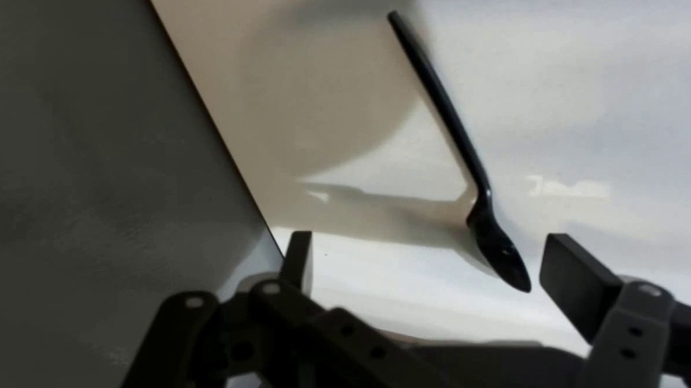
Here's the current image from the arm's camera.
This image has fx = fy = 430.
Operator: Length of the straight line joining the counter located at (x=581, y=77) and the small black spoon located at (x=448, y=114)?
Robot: I'd say 1.9 inches.
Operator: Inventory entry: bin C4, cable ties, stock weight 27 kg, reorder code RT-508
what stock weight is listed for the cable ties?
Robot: The listed stock weight is 27 kg.
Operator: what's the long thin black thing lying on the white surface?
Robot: It's a black spoon.
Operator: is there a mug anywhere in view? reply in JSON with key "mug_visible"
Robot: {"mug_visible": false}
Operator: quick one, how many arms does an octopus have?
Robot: An octopus has eight arms.
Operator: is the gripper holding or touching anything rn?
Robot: nothing, jaws are open
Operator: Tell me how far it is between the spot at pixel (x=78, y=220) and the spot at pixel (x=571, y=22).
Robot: I get 8.3 inches.
